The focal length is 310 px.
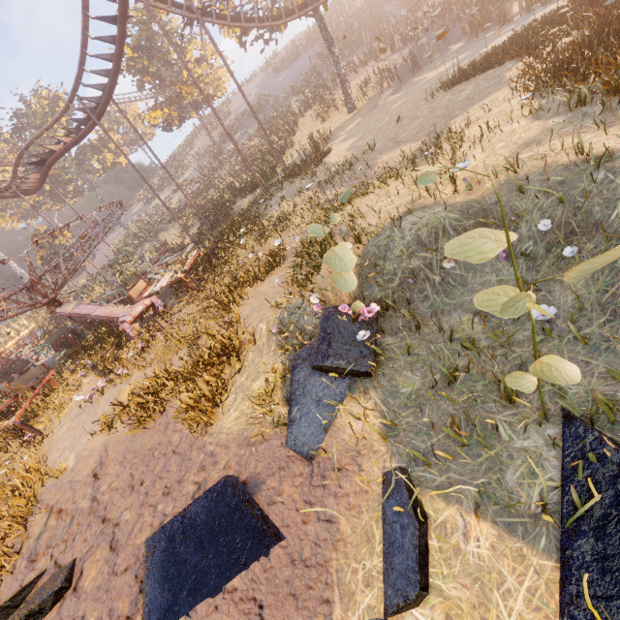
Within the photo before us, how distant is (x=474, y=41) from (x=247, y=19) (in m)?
14.6

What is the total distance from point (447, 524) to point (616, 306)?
2576 mm

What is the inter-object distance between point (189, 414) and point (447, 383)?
4.39m

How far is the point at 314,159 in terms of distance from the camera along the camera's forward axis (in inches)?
604

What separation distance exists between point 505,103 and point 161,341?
10.7 m

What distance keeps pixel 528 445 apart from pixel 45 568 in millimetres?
6872

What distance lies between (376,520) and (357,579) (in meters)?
0.46

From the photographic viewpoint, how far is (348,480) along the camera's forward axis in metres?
3.29

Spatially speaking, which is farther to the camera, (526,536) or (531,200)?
(531,200)

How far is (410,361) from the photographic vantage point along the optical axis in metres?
4.07

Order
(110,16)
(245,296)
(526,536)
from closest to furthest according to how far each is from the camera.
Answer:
(526,536) < (245,296) < (110,16)

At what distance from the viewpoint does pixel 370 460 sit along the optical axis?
131 inches

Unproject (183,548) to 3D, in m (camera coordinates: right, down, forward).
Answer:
(-1.48, 2.79, 3.62)

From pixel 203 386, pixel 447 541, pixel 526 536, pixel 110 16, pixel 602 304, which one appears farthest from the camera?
pixel 110 16

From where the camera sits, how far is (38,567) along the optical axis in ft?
15.8

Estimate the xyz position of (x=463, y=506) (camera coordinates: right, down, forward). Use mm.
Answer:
(1287, 1644, 2598)

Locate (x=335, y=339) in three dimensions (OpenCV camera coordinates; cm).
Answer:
(37, 43, 451)

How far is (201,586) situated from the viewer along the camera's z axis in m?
3.22

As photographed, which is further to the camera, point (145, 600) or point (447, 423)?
point (145, 600)

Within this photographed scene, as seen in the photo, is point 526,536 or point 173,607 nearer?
point 526,536

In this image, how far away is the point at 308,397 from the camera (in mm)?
4211

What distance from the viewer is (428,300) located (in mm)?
4871

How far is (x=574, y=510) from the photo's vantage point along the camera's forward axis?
83.7 inches
